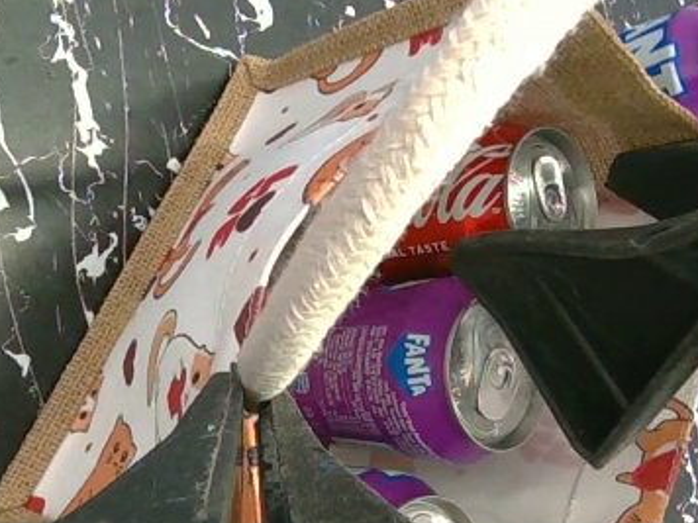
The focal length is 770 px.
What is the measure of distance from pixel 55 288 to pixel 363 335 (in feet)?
0.378

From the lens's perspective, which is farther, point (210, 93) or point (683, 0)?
point (683, 0)

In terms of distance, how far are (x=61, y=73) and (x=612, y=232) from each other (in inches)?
8.09

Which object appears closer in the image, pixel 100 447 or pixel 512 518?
pixel 100 447

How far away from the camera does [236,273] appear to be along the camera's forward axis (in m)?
0.196

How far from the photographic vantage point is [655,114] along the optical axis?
10.48 inches

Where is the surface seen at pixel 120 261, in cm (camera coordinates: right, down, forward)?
(-9.0, 0.0, 29.5)

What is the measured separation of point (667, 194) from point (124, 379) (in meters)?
0.199

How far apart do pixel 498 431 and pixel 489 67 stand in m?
0.191

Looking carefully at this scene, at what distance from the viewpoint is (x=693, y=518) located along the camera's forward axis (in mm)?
572

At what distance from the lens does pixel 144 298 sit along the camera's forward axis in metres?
0.274

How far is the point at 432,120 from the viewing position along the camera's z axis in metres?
0.089

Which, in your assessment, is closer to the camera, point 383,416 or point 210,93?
point 383,416

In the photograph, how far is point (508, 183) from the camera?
0.273 metres

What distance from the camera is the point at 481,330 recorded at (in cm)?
25.7

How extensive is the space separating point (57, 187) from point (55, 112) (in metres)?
0.029

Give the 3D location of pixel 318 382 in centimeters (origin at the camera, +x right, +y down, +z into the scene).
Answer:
(-1.1, 4.5, 28.0)

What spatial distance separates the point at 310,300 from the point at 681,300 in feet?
0.388

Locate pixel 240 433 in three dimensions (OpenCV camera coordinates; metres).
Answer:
(-0.017, 0.027, 0.119)

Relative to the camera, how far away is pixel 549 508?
26.7cm

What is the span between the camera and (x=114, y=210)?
0.296 metres

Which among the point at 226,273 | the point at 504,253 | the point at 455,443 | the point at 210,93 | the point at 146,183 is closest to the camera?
the point at 226,273

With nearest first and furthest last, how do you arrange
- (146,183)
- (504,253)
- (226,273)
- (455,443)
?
(226,273) < (504,253) < (455,443) < (146,183)
